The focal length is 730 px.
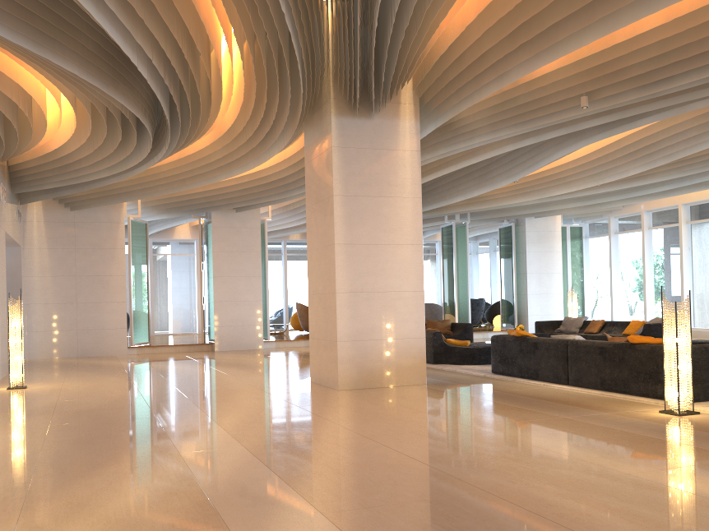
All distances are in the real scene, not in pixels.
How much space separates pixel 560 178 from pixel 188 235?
13.7 meters

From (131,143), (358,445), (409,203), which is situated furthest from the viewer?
(131,143)

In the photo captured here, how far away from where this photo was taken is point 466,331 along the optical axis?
16.8m

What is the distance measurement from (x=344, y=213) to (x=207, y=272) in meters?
10.4

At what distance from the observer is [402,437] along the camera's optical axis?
19.3ft

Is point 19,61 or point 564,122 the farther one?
point 564,122

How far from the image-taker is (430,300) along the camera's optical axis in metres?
28.9

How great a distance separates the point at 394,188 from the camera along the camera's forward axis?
969cm

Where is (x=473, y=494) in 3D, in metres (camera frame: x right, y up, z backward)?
(0.67, -1.30, -4.09)

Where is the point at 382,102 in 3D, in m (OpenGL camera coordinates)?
(0.36, 2.14, -9.70)

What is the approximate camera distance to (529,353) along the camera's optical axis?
385 inches

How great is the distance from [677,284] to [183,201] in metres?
13.1

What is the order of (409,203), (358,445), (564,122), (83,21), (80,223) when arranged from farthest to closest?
(80,223) → (564,122) → (409,203) → (83,21) → (358,445)

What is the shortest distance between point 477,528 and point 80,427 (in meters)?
4.62

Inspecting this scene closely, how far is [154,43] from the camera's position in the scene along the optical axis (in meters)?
7.51

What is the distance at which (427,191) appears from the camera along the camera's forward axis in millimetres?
18317

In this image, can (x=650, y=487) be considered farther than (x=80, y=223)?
No

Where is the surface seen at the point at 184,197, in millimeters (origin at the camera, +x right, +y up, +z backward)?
(-4149, 1652, -17905)

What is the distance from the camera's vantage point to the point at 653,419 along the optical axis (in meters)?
6.45

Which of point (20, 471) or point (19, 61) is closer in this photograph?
point (20, 471)

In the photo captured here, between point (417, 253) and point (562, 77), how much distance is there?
284 cm

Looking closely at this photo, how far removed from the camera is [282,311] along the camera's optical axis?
26.8m

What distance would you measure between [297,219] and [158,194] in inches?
241
